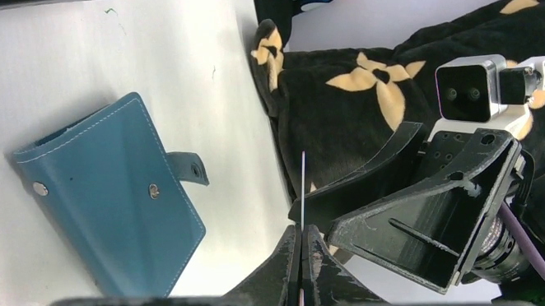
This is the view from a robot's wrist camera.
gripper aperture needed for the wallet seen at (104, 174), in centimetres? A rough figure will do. ~8 centimetres.
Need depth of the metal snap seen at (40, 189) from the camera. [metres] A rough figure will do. ~0.14 metres.
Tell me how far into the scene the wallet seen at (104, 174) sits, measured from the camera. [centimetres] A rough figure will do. ~17 centimetres.
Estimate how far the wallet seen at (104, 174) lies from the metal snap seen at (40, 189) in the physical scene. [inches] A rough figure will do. ~1 inch.
